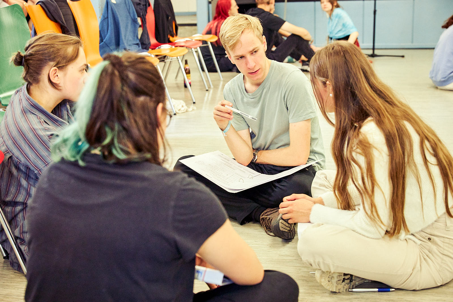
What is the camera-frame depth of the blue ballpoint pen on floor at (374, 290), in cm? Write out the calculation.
Edges: (348, 289), (395, 289)
Actual span across the line of sight ≈ 15.4 cm
Apparent span = 395 − 348 = 47 px
Focal length ≈ 410 px
Distance = focal length × actual span ÷ apparent span = 410 × 15.4 ÷ 47 = 134.3 cm
